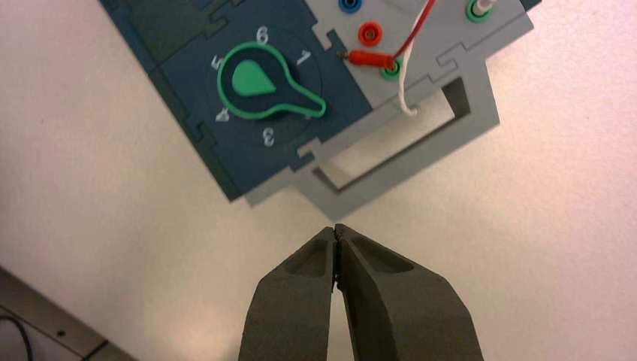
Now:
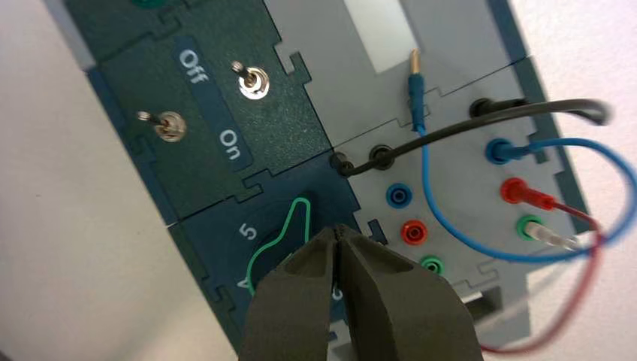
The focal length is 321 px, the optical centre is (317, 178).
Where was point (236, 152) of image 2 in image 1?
out of view
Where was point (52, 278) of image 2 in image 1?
[64, 201]
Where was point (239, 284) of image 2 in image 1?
[217, 118]
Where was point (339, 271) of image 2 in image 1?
on the gripper
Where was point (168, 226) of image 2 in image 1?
[147, 72]
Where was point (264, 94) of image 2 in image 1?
out of view
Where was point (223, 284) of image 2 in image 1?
[203, 120]
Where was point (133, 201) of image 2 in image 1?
[129, 112]
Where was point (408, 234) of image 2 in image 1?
[364, 36]
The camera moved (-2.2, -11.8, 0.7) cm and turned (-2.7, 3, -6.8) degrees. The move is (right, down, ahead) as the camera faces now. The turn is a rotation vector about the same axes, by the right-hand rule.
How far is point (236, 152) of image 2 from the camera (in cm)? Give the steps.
Same point in image 1: out of view, so can't triangulate
Depth ~ 17.7 cm
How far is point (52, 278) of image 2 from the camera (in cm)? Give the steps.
Same point in image 1: (64, 201)
Lens distortion: small
Without the rotation = (64, 201) rotated by (2.7, -3, 6.8) degrees = (36, 154)
Disparity in y = 154 - 278 = -124 px
Pixels from centre = 154 - 178 = -24 px
Depth = (focal length * move down - pixels from centre * move ahead) / disparity = (321 * (-11.8) - (-24) * 0.7) / (-124) = (-3787.8 - (-16.8)) / (-124) = -3771 / (-124) = 30.4 cm
